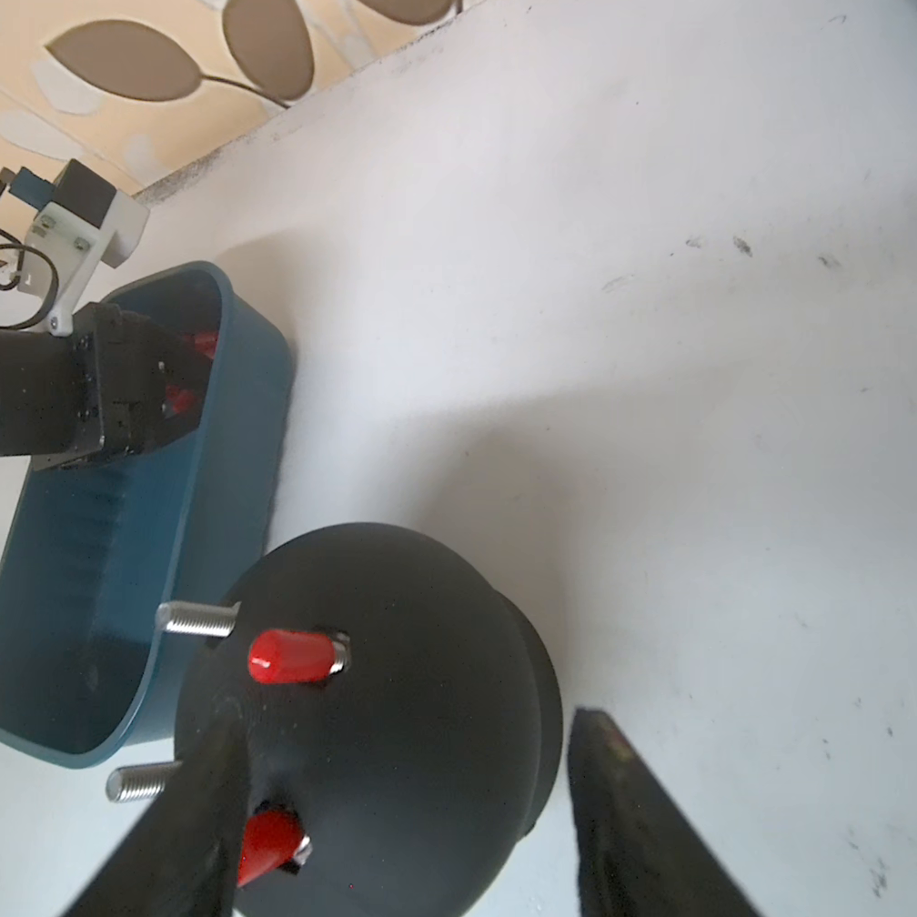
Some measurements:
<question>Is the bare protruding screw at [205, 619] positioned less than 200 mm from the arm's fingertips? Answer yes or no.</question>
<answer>Yes</answer>
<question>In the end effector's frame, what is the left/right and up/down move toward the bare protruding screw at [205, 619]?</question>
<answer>Left by 58 mm and down by 45 mm</answer>
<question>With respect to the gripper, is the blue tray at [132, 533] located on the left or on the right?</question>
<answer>Left</answer>
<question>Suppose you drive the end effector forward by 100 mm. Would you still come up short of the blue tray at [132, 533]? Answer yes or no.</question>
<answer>Yes</answer>
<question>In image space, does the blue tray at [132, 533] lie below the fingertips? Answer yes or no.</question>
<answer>No</answer>
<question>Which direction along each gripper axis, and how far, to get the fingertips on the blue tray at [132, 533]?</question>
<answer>Left by 186 mm, down by 172 mm and forward by 275 mm</answer>
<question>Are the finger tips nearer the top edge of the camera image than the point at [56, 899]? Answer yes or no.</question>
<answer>Yes</answer>
